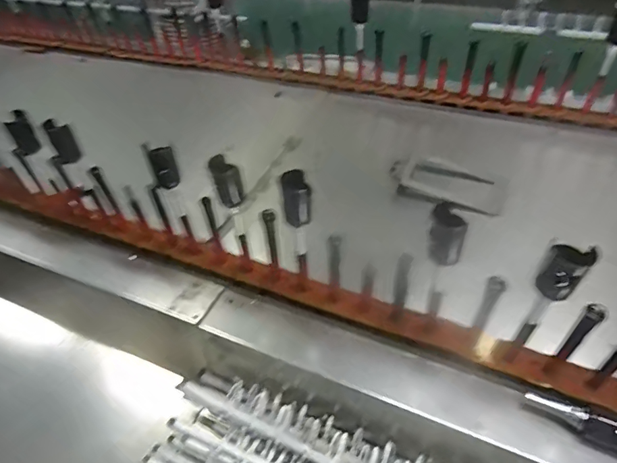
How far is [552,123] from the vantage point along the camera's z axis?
98.6cm

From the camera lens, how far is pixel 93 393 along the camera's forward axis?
3.393 feet

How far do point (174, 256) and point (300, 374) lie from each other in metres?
0.30

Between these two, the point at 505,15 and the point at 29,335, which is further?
the point at 505,15

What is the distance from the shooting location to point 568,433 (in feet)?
1.82

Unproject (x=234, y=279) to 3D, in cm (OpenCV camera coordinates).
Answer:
(-12.4, 8.1, 74.1)

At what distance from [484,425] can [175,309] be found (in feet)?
1.68

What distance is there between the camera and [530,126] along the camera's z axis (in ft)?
3.31

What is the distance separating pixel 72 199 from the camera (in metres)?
0.92

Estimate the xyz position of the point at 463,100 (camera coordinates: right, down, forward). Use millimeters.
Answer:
(363, -306, 1032)

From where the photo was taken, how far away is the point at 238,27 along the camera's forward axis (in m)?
1.21

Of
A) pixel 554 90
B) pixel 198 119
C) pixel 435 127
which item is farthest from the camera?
pixel 198 119

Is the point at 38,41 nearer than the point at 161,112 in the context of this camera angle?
No

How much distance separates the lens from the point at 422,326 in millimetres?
629

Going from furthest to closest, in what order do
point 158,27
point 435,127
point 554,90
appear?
point 158,27
point 435,127
point 554,90

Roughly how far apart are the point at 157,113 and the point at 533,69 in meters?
1.00

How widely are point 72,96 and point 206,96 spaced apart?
43.6 cm

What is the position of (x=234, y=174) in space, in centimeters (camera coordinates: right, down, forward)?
(-9.8, -7.6, 58.3)

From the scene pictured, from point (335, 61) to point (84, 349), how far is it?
967mm

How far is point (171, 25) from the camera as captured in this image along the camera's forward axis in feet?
4.81

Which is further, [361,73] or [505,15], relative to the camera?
[505,15]

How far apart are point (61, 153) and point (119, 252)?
0.20m

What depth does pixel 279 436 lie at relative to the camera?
66.0cm
